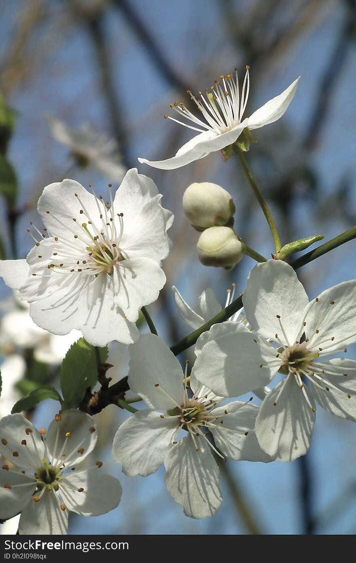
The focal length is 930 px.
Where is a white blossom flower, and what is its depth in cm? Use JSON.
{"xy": [175, 417], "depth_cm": 13.0}
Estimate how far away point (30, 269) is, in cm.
13.2
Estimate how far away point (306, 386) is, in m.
0.128
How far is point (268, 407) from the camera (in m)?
0.124
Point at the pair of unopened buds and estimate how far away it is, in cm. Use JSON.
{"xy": [213, 224], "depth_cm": 12.7}
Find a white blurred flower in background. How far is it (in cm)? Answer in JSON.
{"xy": [90, 148], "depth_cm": 23.4}
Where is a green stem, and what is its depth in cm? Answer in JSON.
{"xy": [259, 197], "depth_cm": 12.9}
